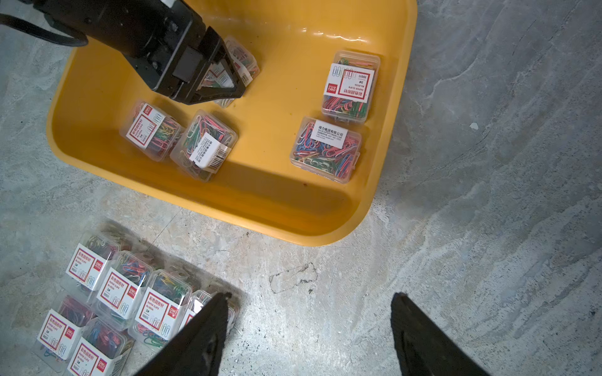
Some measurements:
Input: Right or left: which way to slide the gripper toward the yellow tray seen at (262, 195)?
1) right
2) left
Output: 2
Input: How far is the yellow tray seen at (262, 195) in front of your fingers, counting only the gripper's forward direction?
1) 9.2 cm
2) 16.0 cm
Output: 2
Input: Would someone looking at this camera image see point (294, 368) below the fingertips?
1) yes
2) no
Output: 1
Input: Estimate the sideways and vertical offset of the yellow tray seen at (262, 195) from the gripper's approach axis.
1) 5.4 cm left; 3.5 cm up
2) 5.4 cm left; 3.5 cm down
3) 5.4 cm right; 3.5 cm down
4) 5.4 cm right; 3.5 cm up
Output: 2
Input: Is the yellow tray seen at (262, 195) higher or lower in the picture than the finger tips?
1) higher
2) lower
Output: 1
